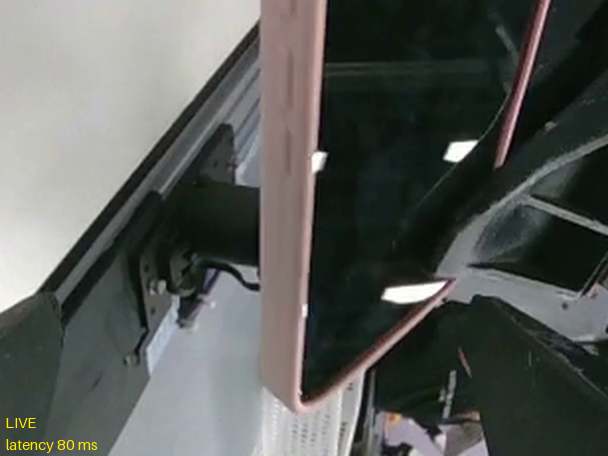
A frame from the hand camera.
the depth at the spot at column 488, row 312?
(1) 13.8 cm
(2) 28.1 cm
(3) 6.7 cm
1
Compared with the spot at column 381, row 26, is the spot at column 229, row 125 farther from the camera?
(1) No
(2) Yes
2
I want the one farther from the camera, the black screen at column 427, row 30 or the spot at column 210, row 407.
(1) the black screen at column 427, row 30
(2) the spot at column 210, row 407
2
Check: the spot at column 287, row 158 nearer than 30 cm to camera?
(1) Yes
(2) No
1
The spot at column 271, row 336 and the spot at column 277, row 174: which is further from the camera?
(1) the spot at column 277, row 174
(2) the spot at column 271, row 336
2
